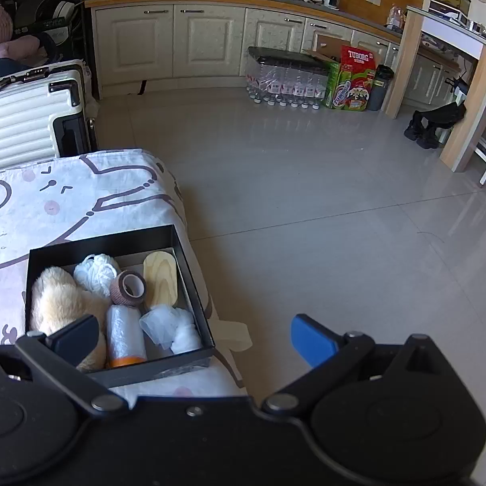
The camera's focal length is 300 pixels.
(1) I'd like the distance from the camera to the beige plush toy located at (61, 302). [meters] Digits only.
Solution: 0.289
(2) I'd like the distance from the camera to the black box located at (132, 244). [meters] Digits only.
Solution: 0.383
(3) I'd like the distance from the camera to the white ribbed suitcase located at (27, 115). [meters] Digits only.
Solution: 0.492
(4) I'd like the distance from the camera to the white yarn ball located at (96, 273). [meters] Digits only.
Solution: 0.351
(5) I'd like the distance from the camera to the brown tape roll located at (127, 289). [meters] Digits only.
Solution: 0.346
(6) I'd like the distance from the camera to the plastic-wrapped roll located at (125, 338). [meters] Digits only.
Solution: 0.295
